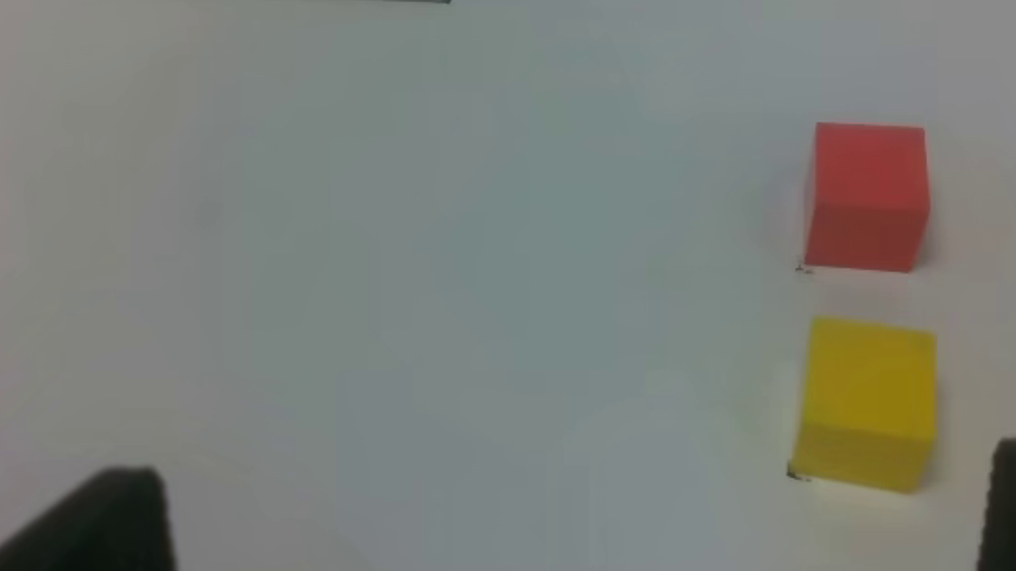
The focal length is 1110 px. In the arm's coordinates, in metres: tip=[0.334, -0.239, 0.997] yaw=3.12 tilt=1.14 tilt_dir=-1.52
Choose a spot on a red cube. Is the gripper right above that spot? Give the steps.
Red cube: pixel (867, 197)
Spot straight below the gripper: below the image
Error right in the image: about 0.100 m
Error up in the image: about 0.219 m
Image right, in the arm's axes = (cos(yaw), sin(yaw)) = (cos(3.12), sin(3.12)) = (-1.000, 0.022)
Image up, in the arm's axes = (-sin(yaw), cos(yaw)) = (-0.022, -1.000)
Move = error right * image right + error up * image up = 0.100 * (-1.000, 0.022) + 0.219 * (-0.022, -1.000) = (-0.105, -0.217) m
Target = tip + move = (0.334, -0.239) + (-0.105, -0.217) = (0.229, -0.456) m
Length of the move = sqrt((-0.105)^2 + (-0.217)^2) = 0.241 m
Lined up (within 0.02 m)? 0.241 >= 0.02, so no
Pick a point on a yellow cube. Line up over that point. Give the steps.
Yellow cube: pixel (867, 405)
Spot straight below the gripper: below the image
Error right in the image: about 0.082 m
Error up in the image: about 0.135 m
Image right, in the arm's axes = (cos(yaw), sin(yaw)) = (cos(3.12), sin(3.12)) = (-1.000, 0.022)
Image up, in the arm's axes = (-sin(yaw), cos(yaw)) = (-0.022, -1.000)
Move = error right * image right + error up * image up = 0.082 * (-1.000, 0.022) + 0.135 * (-0.022, -1.000) = (-0.085, -0.133) m
Target = tip + move = (0.334, -0.239) + (-0.085, -0.133) = (0.249, -0.372) m
Length of the move = sqrt((-0.085)^2 + (-0.133)^2) = 0.158 m
Lined up before moving (within 0.02 m)? 0.158 >= 0.02, so no
